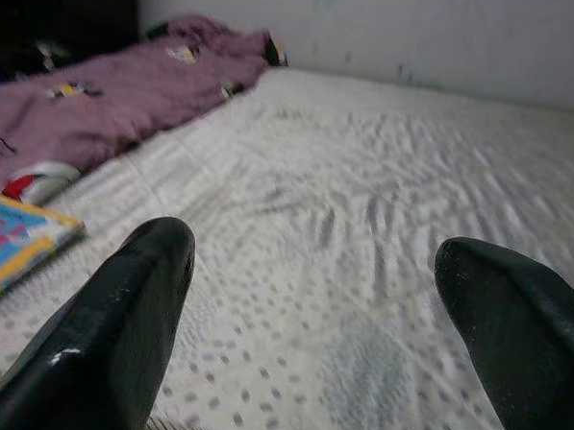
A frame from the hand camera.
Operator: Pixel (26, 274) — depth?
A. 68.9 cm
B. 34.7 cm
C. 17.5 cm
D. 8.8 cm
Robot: B
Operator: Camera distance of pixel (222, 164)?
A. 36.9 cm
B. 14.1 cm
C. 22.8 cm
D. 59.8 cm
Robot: D
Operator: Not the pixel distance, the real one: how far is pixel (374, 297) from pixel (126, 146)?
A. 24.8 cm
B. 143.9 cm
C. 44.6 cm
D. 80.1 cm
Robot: C
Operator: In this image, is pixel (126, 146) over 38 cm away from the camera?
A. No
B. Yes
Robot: B
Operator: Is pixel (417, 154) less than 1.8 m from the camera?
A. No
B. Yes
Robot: B
